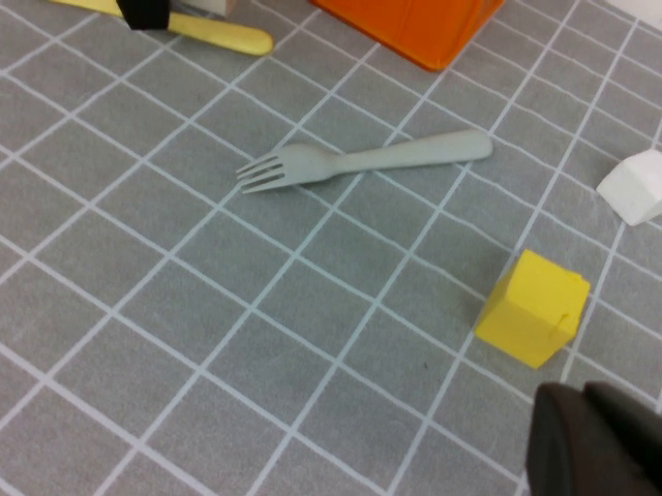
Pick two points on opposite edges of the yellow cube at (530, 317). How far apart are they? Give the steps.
True size ~ 4.9 cm
Edge pixels: (512, 355), (557, 266)
Size in pixels = sqrt((557 - 512)**2 + (355 - 266)**2) = 100 px
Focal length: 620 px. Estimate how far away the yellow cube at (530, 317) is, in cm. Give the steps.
Depth = focal length * true size / size in pixels = 620 * 4.9 / 100 = 30.4 cm
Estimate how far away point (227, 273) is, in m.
0.303
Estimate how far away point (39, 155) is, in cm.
31.9
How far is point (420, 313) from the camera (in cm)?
31.2
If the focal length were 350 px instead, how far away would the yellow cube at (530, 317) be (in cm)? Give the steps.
Depth = focal length * true size / size in pixels = 350 * 4.9 / 100 = 17.2 cm
